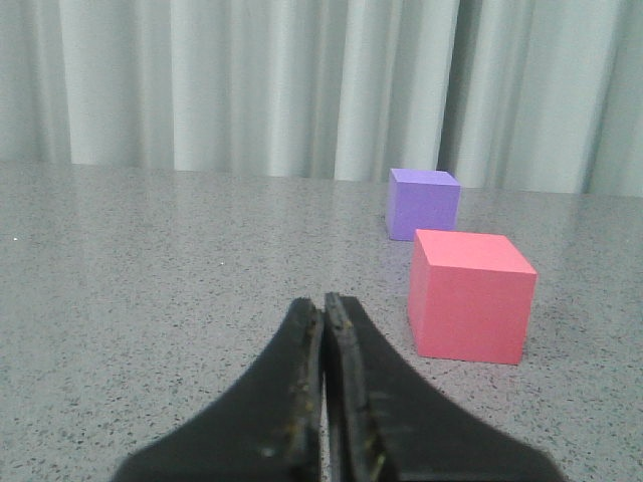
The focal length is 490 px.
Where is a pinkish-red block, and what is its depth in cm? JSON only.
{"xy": [468, 295], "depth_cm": 28.5}
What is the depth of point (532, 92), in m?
0.71
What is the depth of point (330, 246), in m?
0.46
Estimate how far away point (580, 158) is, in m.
0.70
